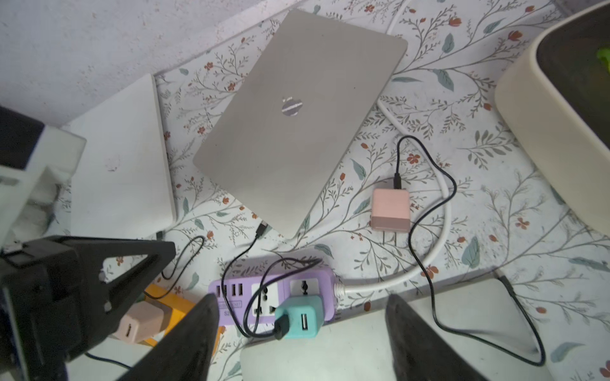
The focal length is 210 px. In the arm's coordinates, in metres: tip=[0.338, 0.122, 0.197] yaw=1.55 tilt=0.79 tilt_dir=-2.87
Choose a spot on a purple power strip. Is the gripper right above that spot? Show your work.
Purple power strip: pixel (240, 286)
Where the gripper would land: (344, 274)
Gap right in the picture ≈ -0.127 m
Gap up in the picture ≈ -0.015 m
Picture right, in the arm's axes = (cos(yaw), sin(yaw)) = (cos(1.55), sin(1.55)) = (0.021, 1.000)
Picture up, in the arm's axes = (-sin(yaw), cos(yaw)) = (-1.000, 0.021)
Move = gap right × picture right + gap up × picture up = -0.127 × (0.021, 1.000) + (-0.015) × (-1.000, 0.021) = (0.012, -0.127) m
Goal = tip + move = (0.338, 0.122) + (0.012, -0.127) = (0.350, -0.005) m
Length of the move = √(0.012² + (-0.127)²) = 0.128 m
Lined up (within 0.02 m)? 0.128 ≥ 0.02, so no
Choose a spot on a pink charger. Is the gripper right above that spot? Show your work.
Pink charger: pixel (390, 210)
Where the gripper would land: (344, 274)
Gap right in the picture ≈ 0.059 m
Gap up in the picture ≈ 0.068 m
Picture right, in the arm's axes = (cos(yaw), sin(yaw)) = (cos(1.55), sin(1.55)) = (0.021, 1.000)
Picture up, in the arm's axes = (-sin(yaw), cos(yaw)) = (-1.000, 0.021)
Move = gap right × picture right + gap up × picture up = 0.059 × (0.021, 1.000) + 0.068 × (-1.000, 0.021) = (-0.067, 0.060) m
Goal = tip + move = (0.338, 0.122) + (-0.067, 0.060) = (0.271, 0.182) m
Length of the move = √((-0.067)² + 0.060²) = 0.090 m
Lined up (within 0.02 m)? 0.090 ≥ 0.02, so no
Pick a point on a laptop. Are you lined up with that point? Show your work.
Laptop: pixel (274, 147)
Where the gripper would land: (344, 274)
Gap right in the picture ≈ -0.093 m
Gap up in the picture ≈ 0.163 m
Picture right, in the arm's axes = (cos(yaw), sin(yaw)) = (cos(1.55), sin(1.55)) = (0.021, 1.000)
Picture up, in the arm's axes = (-sin(yaw), cos(yaw)) = (-1.000, 0.021)
Move = gap right × picture right + gap up × picture up = -0.093 × (0.021, 1.000) + 0.163 × (-1.000, 0.021) = (-0.165, -0.090) m
Goal = tip + move = (0.338, 0.122) + (-0.165, -0.090) = (0.173, 0.032) m
Length of the move = √((-0.165)² + (-0.090)²) = 0.188 m
Lined up (within 0.02 m)? 0.188 ≥ 0.02, so no
